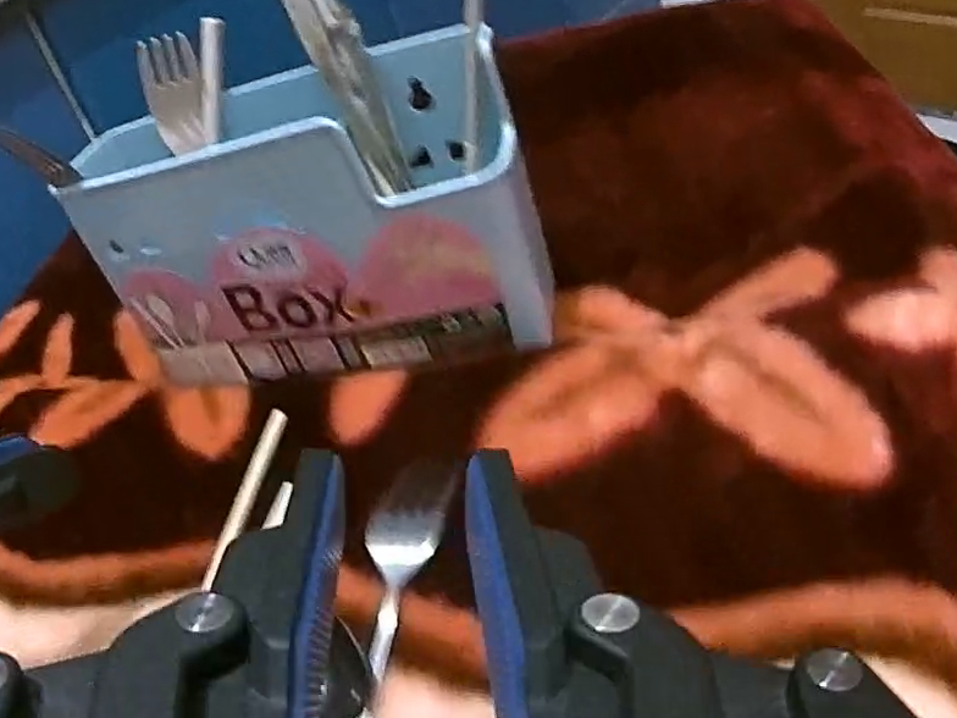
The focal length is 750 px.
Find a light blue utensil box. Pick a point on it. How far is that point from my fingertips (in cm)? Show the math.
Where the fingertips would meet: at (405, 488), depth ≈ 12.9 cm
Light blue utensil box: at (258, 258), depth ≈ 28.2 cm
Forward = object depth - fingertip depth = 28.2 - 12.9 = 15.3 cm
Right of the fingertips ≈ -5.5 cm
Down from the fingertips ≈ -4.6 cm
Total distance = √(forward² + right² + down²) = √(15.3² + (-5.5)² + (-4.6)²) = 16.9 cm
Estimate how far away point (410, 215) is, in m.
0.26
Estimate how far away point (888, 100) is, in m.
0.31
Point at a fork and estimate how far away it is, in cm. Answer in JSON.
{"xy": [407, 529], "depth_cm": 22.4}
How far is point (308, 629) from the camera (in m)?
0.08
